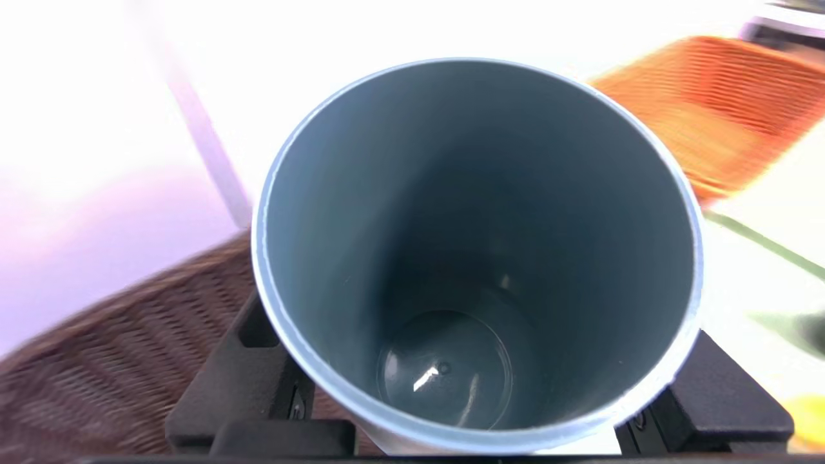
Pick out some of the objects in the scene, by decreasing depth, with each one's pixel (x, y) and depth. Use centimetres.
- orange plastic basket: [726, 109]; 53.7 cm
- brown wicker basket: [106, 380]; 28.8 cm

